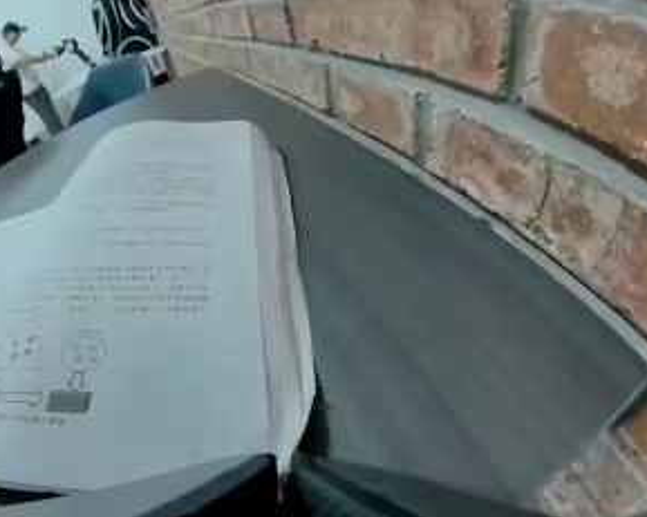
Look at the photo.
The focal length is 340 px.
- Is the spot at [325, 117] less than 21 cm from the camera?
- no
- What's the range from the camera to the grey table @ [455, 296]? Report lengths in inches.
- Roughly 5.7 in.
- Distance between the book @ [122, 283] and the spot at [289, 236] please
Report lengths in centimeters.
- 9.1 cm
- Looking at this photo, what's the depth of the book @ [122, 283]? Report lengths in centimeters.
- It's about 14.1 cm away.
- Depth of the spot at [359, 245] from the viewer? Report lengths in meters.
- 0.179 m from the camera.
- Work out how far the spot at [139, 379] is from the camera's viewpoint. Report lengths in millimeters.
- 117 mm.
